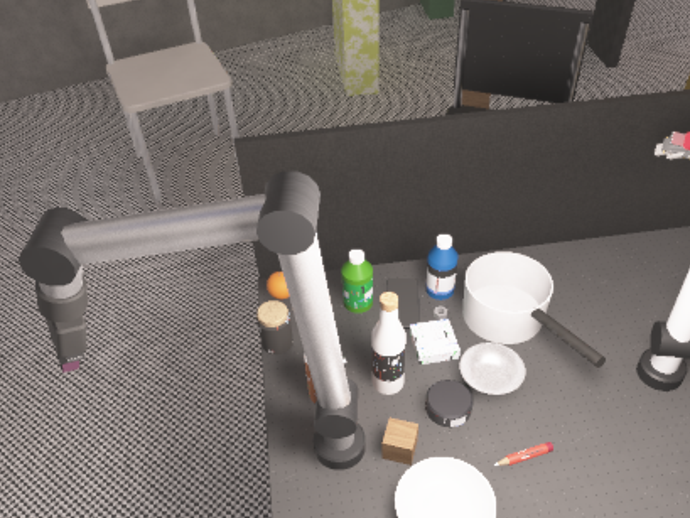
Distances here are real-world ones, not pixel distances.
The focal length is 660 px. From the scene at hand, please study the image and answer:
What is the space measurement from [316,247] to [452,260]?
0.579 metres

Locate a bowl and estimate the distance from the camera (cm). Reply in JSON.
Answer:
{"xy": [491, 368], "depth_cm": 126.2}

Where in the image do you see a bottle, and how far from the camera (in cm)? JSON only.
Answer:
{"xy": [441, 269], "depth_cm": 134.3}

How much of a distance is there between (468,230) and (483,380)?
559 millimetres

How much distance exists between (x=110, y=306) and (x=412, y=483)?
5.476ft

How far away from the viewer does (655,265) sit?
1454 mm

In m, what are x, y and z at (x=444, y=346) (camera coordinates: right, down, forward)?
(0.194, 0.171, 1.278)

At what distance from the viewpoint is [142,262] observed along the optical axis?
102.03 inches

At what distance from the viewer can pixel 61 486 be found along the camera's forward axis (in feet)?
6.236

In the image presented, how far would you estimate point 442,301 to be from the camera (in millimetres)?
1401

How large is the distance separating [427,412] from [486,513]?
0.692 feet

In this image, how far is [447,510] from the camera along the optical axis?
1058 mm

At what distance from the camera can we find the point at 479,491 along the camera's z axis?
106.7 centimetres

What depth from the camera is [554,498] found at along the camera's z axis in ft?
3.508

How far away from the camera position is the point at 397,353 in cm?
115.4

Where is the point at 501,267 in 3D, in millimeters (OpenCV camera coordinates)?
(331, 18, 1391)
